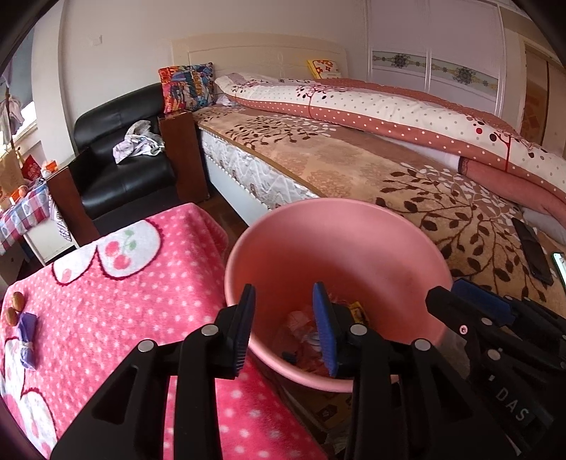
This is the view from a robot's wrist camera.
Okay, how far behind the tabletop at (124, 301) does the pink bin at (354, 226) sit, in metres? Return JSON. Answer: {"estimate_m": 0.081}
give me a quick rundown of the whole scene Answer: A robot gripper is over a pink bin with a few small items at the bottom, next to a table with a pink dotted cloth. Behind it are a bed with a brown patterned blanket and a black armchair with wooden sides. A few small objects sit on the left edge of the table.
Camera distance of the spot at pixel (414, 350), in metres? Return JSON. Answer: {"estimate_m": 0.061}
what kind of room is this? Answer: It looks like a bedroom, with a bed and an armchair.
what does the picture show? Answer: A black gripper held near an open pink bin, between a table with a pink cloth and a bed.
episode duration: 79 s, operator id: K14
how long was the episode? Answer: 79 s
